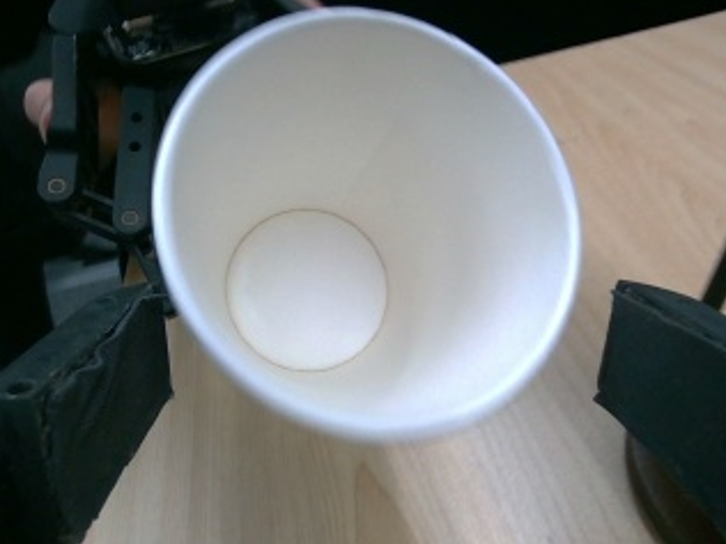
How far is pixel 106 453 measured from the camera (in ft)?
0.221

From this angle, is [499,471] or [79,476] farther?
[499,471]

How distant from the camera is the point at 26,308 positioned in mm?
415

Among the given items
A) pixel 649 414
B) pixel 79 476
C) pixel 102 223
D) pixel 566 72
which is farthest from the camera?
pixel 566 72

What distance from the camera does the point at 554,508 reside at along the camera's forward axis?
19.4 cm

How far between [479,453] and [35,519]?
185 mm

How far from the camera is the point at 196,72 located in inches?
6.47

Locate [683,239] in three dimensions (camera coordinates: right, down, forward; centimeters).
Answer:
(17.9, -1.8, 28.5)

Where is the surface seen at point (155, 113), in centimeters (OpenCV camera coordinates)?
(-6.4, -4.9, 15.0)

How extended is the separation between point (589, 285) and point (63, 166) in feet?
0.814

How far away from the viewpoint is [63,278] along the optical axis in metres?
1.411

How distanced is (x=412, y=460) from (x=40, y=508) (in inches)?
6.95

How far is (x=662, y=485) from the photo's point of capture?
0.185 meters

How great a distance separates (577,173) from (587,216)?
0.047m

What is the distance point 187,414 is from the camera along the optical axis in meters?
0.245

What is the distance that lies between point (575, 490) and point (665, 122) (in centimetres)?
29.7

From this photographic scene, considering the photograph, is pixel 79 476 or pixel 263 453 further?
pixel 263 453

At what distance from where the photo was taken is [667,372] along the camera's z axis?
78mm

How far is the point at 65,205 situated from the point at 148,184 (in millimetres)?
23

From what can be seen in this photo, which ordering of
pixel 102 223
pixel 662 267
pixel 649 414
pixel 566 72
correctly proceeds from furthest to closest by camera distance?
pixel 566 72 → pixel 662 267 → pixel 102 223 → pixel 649 414

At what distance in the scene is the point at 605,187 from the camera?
0.329 meters

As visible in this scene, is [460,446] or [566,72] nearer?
[460,446]

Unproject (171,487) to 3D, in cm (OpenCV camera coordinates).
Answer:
(-8.5, 9.6, 21.7)
